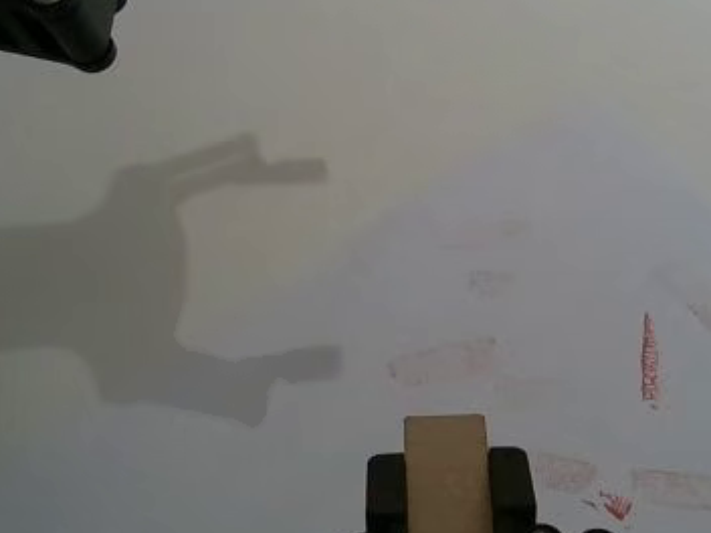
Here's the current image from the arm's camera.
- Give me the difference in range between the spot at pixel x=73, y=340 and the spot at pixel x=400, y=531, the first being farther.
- 15.1 centimeters.
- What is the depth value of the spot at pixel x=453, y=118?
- 35.4 centimeters.
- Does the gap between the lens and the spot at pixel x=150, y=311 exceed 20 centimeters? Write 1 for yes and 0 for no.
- 1
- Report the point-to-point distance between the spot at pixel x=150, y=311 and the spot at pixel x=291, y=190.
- 7.6 centimeters.
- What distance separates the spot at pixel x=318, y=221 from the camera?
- 33.2 centimeters.
